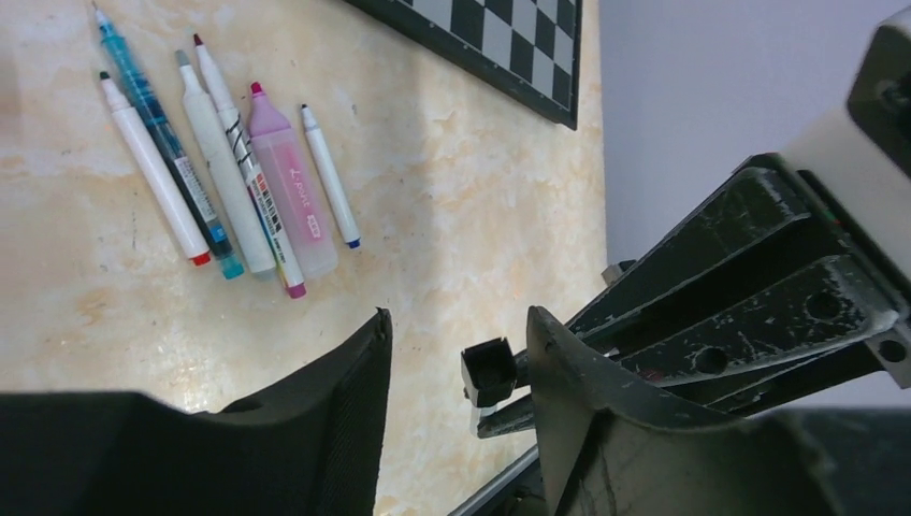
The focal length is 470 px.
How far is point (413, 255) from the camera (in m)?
0.328
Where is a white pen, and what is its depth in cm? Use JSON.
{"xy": [128, 120], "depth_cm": 19.0}
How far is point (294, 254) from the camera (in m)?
0.247
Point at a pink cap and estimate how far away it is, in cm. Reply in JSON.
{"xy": [295, 290], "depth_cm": 24.9}
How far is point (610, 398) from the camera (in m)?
0.077
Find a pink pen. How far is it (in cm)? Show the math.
Location: (273, 139)
Endpoints: (252, 85), (326, 272)
Size in the image = √((326 - 252)² + (272 - 85)²) = 201 px
Actual size ≈ 10.2 cm
Depth = focal length × actual size / size in the image = 470 × 10.2 / 201 = 23.9 cm
